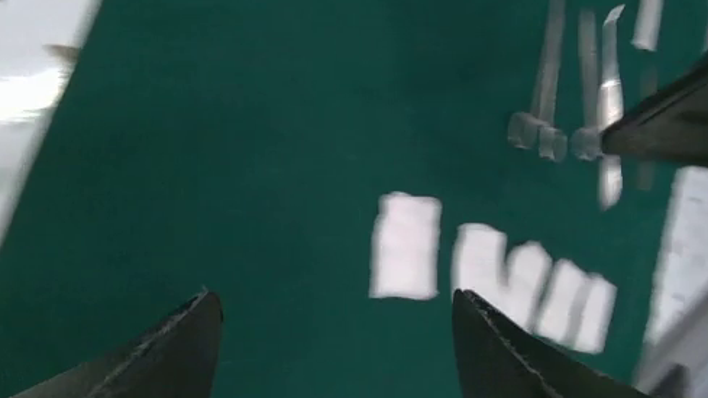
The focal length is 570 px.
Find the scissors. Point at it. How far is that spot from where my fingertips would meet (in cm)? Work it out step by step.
Where the fingertips would meet: at (337, 297), depth ≈ 14.8 cm
Scissors: at (585, 141), depth ≈ 50.6 cm
Ahead = object depth − fingertip depth = 50.6 − 14.8 = 35.8 cm
Right of the fingertips ≈ 20.4 cm
Down from the fingertips ≈ -8.1 cm
Distance = √(ahead² + right² + down²) = √(35.8² + 20.4² + (-8.1)²) = 42.0 cm
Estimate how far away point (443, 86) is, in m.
0.392
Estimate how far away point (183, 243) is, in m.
0.283
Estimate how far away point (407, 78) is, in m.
0.370
